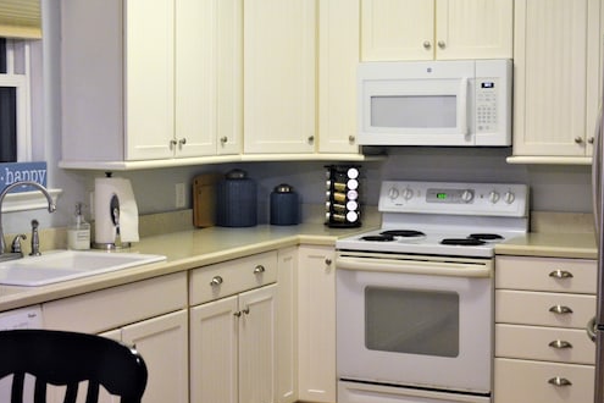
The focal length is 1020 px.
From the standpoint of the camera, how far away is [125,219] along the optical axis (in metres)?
4.03

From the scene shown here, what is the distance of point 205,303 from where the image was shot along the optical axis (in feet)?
12.7

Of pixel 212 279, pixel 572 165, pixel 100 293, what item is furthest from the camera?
pixel 572 165

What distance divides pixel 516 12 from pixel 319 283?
4.81 feet

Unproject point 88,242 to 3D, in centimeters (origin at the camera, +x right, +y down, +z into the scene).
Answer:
(-82, 16, 394)

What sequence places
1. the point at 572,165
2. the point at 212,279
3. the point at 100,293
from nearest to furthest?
the point at 100,293 < the point at 212,279 < the point at 572,165

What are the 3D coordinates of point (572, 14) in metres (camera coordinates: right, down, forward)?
(1.15, -0.79, 4.28)

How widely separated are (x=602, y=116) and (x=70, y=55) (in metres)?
2.09

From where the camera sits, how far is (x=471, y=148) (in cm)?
479

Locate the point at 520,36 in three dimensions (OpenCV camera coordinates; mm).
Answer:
(947, -716, 4381)

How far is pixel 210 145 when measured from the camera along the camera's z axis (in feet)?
14.6

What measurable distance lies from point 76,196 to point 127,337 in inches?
34.2

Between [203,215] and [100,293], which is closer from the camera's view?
[100,293]

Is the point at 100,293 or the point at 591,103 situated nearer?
the point at 100,293

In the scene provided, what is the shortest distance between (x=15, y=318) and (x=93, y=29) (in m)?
1.39

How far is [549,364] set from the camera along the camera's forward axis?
411 cm

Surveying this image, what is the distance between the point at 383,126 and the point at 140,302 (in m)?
1.61

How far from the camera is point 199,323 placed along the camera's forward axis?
384 cm

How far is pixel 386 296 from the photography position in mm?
4355

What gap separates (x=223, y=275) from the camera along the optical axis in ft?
13.1

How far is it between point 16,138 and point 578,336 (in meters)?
2.34

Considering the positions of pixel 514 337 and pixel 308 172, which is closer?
pixel 514 337

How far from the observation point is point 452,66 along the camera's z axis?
4.46 metres
